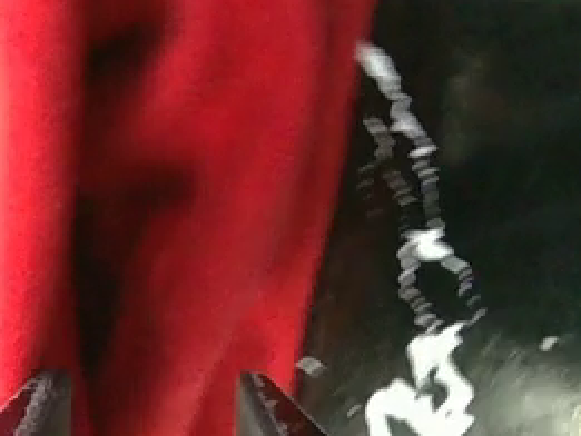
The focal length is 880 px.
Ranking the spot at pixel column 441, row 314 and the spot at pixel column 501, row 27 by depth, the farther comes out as the spot at pixel column 441, row 314.
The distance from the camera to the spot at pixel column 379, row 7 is 14 cm.
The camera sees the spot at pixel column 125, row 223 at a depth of 15 cm.
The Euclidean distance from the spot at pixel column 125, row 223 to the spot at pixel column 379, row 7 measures 5 cm.
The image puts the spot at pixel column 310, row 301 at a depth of 17 cm.
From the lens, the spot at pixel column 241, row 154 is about 14 cm away.
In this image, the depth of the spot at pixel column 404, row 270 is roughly 15 cm.
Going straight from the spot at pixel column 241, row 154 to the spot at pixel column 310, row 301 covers 4 cm.
